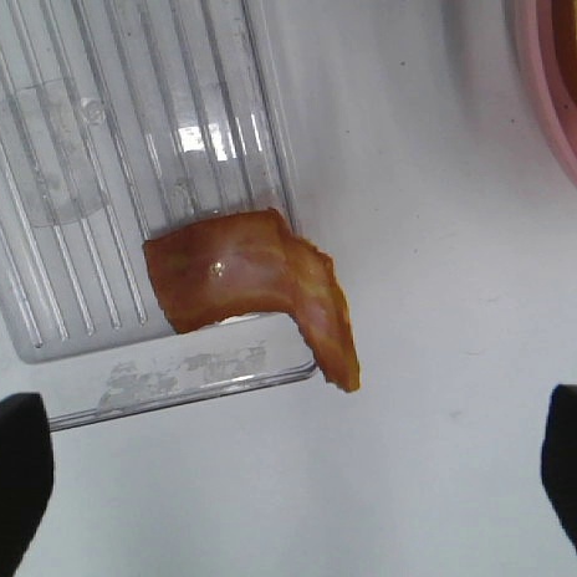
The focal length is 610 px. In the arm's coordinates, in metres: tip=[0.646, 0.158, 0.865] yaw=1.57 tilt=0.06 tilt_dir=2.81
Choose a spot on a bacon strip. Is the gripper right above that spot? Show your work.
Bacon strip: pixel (256, 284)
Spot straight below the gripper: (288, 289)
Gap right in the picture ≈ -0.012 m
Gap up in the picture ≈ -0.013 m
Picture right, in the arm's axes = (cos(yaw), sin(yaw)) = (cos(1.57), sin(1.57)) = (0.001, 1.000)
Picture up, in the arm's axes = (-sin(yaw), cos(yaw)) = (-1.000, 0.001)
Move = gap right × picture right + gap up × picture up = -0.012 × (0.001, 1.000) + (-0.013) × (-1.000, 0.001) = (0.013, -0.012) m
Target = tip + move = (0.646, 0.158) + (0.013, -0.012) = (0.659, 0.146) m
Distance to move = √(0.013² + (-0.012)²) = 0.018 m
Lined up (within 0.02 m)? 0.018 < 0.02, so yes
